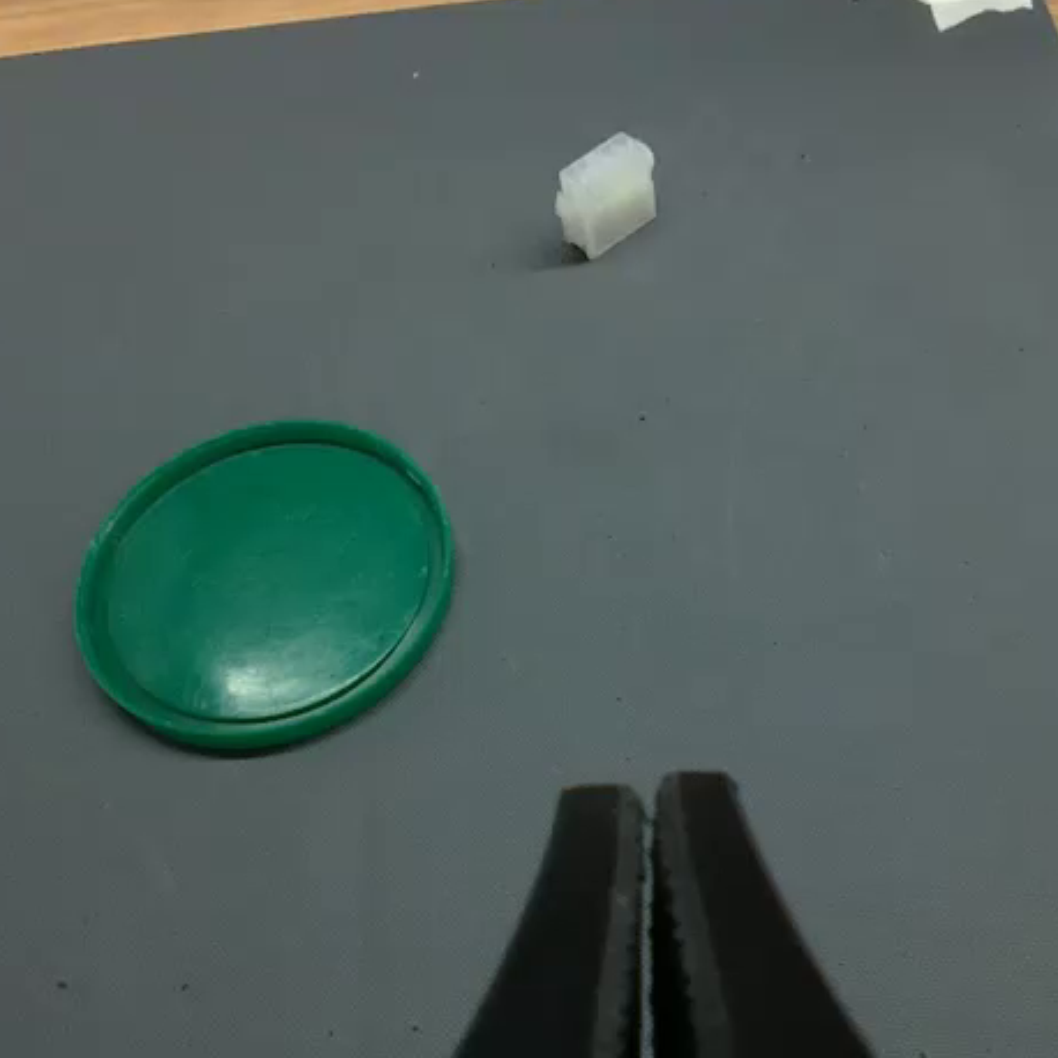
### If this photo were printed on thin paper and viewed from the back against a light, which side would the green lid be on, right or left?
Right

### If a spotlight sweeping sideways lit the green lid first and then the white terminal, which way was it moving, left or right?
Right

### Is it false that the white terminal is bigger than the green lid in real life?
Yes

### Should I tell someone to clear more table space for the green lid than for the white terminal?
Yes

